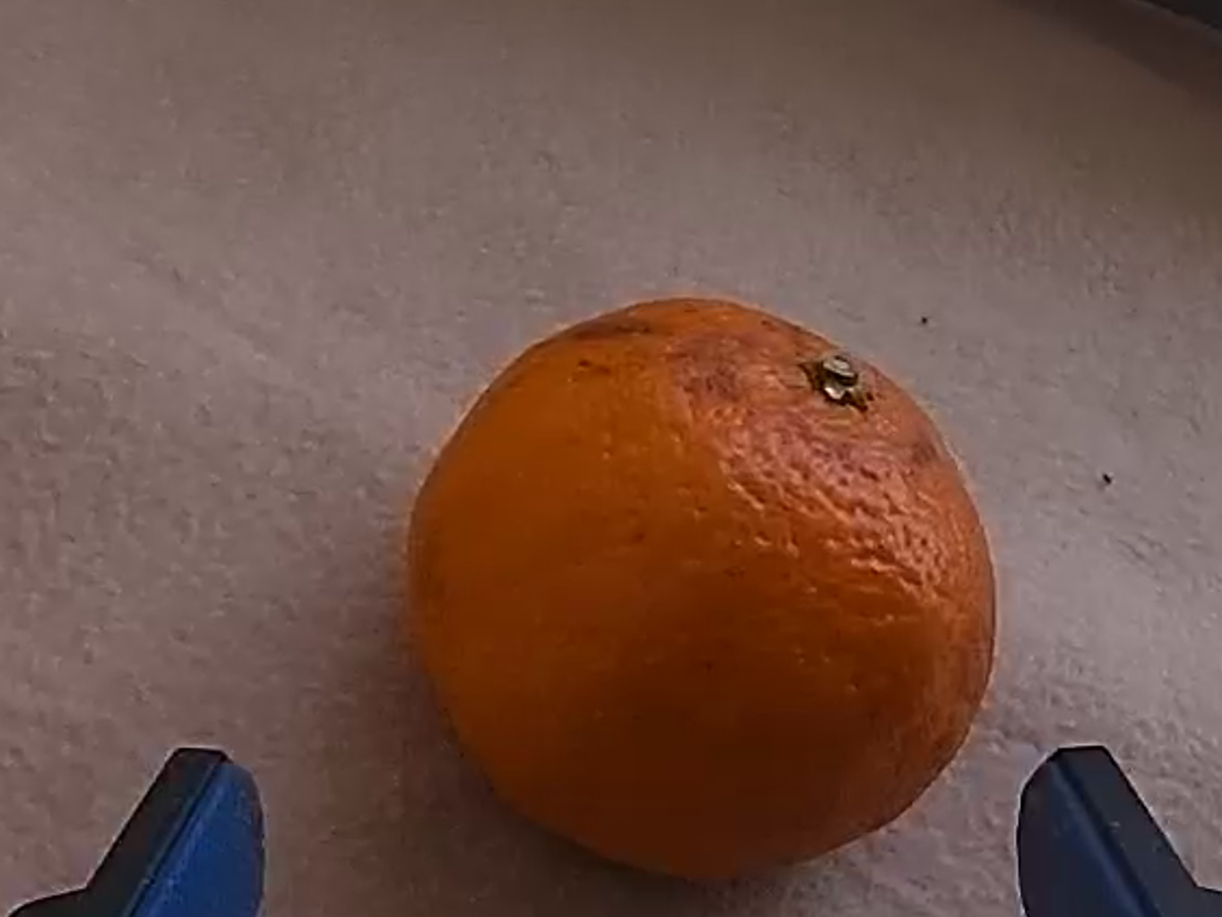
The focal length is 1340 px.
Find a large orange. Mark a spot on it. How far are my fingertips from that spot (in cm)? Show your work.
Where the fingertips would meet: pixel (640, 767), depth ≈ 13.1 cm
Large orange: pixel (696, 558), depth ≈ 13.3 cm
Forward = object depth - fingertip depth = 13.3 - 13.1 = 0.2 cm
Right of the fingertips ≈ 0.6 cm
Down from the fingertips ≈ -2.1 cm
Total distance = sqrt(forward^2 + right^2 + down^2) = sqrt(0.2^2 + 0.6^2 + (-2.1)^2) = 2.2 cm
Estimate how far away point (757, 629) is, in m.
0.132
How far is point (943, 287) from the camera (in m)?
0.270
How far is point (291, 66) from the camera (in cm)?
24.5
